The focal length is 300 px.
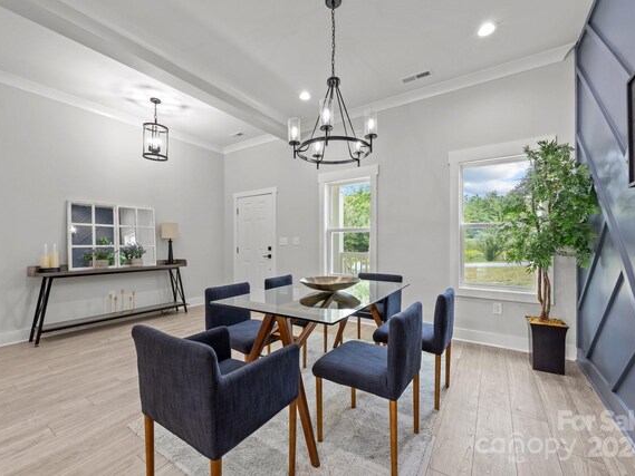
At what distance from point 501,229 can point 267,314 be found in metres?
2.33

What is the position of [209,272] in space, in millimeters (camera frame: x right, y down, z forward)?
(-2083, 667, 5705)

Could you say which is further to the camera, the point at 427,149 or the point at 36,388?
the point at 427,149

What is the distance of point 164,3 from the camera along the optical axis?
7.65ft

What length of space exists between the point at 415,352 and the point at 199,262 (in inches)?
186

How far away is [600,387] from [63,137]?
20.0 ft

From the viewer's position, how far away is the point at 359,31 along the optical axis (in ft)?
8.73

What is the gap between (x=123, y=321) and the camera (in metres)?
4.31

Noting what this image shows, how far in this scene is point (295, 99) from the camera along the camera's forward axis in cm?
393

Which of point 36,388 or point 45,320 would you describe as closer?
point 36,388

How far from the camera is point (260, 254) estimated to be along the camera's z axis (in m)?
5.41

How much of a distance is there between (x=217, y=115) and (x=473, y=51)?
133 inches

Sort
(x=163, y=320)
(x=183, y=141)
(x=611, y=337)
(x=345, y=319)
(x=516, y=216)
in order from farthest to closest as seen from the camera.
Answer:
(x=183, y=141) > (x=163, y=320) > (x=516, y=216) > (x=611, y=337) > (x=345, y=319)

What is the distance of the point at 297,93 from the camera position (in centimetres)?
376

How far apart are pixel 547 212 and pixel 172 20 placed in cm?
371

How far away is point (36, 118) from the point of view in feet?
11.8

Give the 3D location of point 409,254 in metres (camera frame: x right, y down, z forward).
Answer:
(1.16, 0.21, 3.79)

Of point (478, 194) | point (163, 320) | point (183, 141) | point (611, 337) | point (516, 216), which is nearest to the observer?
point (611, 337)

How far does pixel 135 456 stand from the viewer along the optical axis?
164cm

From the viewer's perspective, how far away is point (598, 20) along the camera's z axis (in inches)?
91.9

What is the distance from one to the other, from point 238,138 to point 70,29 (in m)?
3.12

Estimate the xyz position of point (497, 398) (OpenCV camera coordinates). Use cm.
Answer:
(133, 119, 221)
